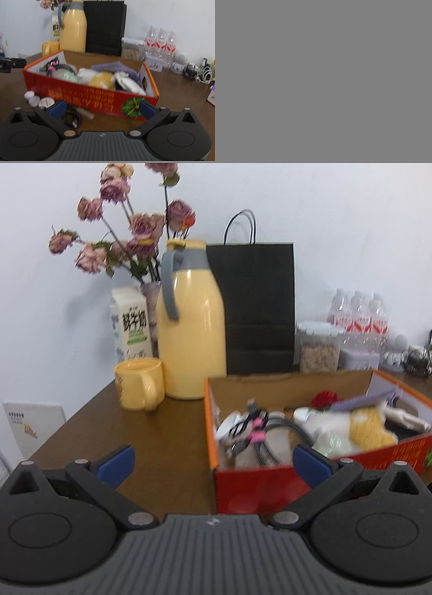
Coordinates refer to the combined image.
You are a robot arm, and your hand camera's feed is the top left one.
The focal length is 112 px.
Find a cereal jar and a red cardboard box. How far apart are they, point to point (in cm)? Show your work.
Cereal jar: pixel (131, 48), depth: about 53.9 cm
Red cardboard box: pixel (87, 93), depth: about 21.8 cm
Gap across the image: about 23.9 cm
Depth gap = 53.9 - 21.8 = 32.1 cm
Straight-line distance = sqrt(gap across the image^2 + depth gap^2) = sqrt(23.9^2 + 32.1^2) = 40.0 cm
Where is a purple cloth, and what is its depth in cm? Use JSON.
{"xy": [114, 66], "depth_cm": 27.0}
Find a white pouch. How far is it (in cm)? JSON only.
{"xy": [126, 83], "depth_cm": 24.8}
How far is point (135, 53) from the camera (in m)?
0.537
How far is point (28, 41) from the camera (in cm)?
95.5
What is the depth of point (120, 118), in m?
0.231
